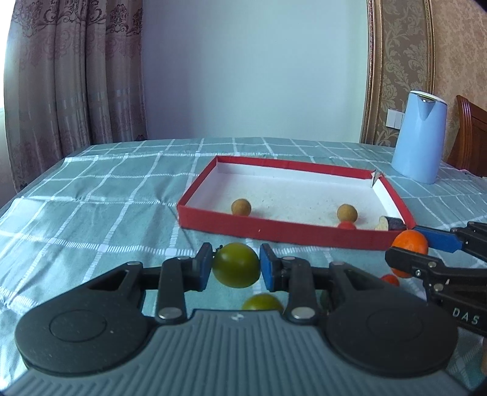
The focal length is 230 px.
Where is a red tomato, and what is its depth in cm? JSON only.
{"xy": [346, 224], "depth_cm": 25.6}
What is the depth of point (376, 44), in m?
0.741
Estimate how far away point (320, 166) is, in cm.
40.1
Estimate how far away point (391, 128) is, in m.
0.911
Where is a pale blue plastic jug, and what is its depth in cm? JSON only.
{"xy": [418, 137], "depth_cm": 42.7}
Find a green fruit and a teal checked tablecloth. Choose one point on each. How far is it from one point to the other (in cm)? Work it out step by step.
Green fruit: pixel (236, 265), depth ≈ 13.8 cm
Teal checked tablecloth: pixel (106, 198), depth ≈ 34.0 cm
Offset in the image plane ≈ 22.2 cm
Depth offset = 34.0 − 13.8 = 20.2 cm
Total distance = √(offset in the image plane² + depth offset²) = √(22.2² + 20.2²) = 30.0 cm
